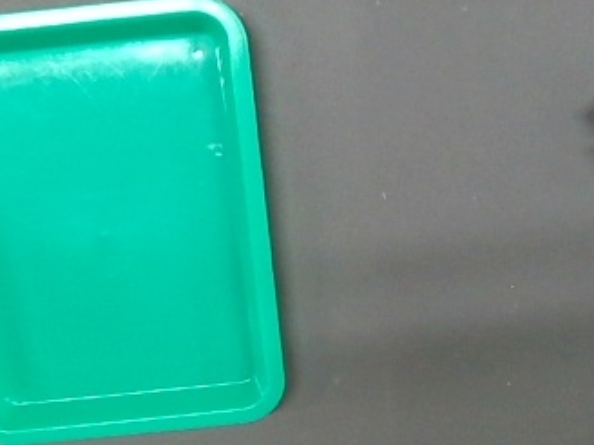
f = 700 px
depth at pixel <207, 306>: 22.6 inches
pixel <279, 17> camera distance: 21.2 inches
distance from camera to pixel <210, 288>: 22.5 inches
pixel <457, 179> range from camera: 22.2 inches
